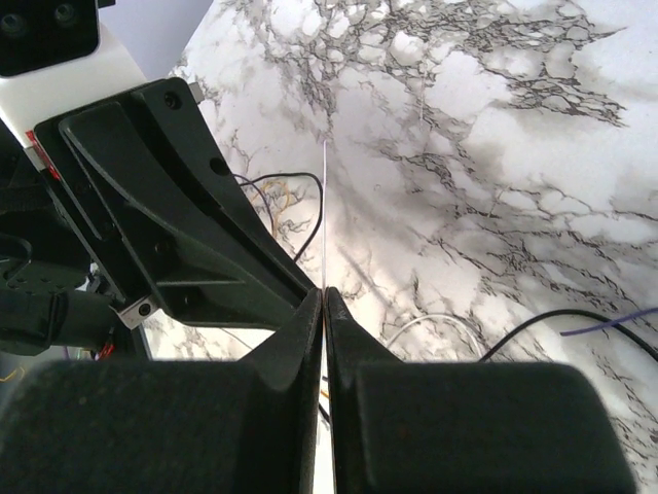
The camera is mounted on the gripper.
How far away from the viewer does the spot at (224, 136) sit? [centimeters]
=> 43.7 centimeters
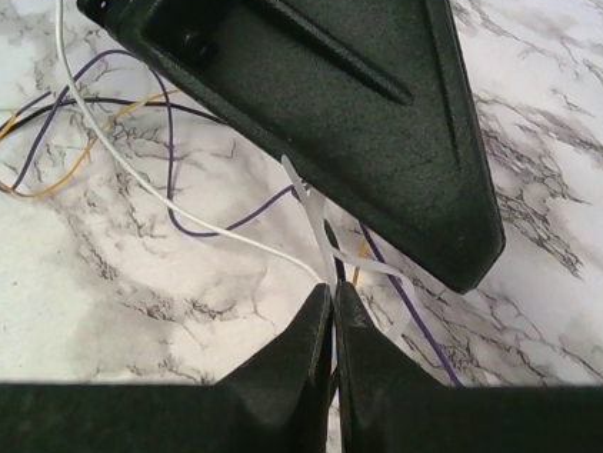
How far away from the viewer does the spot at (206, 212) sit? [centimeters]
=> 28.5 centimeters
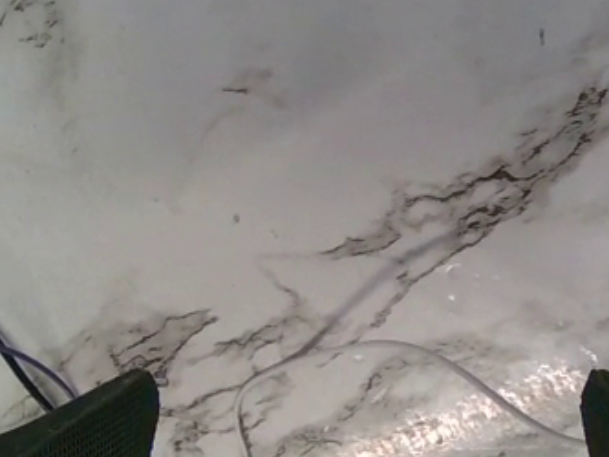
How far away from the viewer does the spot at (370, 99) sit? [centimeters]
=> 18.5 centimeters
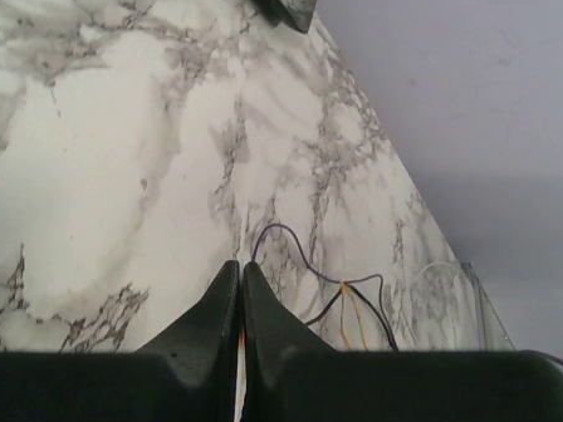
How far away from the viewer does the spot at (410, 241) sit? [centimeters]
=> 58.8 centimeters
